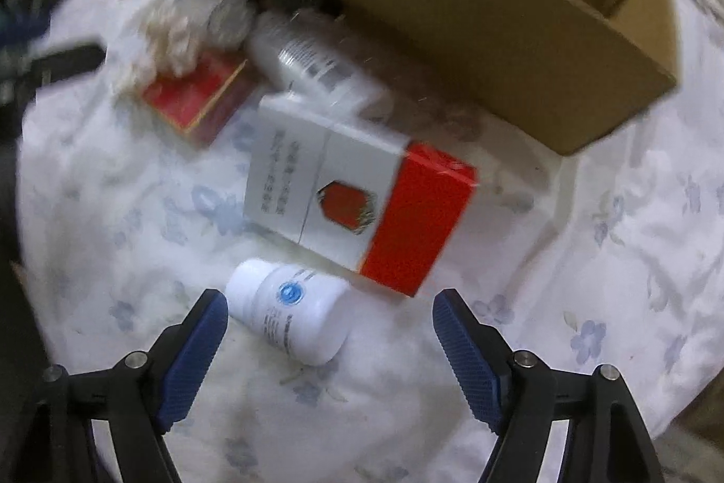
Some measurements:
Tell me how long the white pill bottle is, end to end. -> Tip to tip, the white pill bottle measures about 5.5 centimetres.
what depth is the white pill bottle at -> Measured from the camera, the white pill bottle is 11.5 centimetres away.
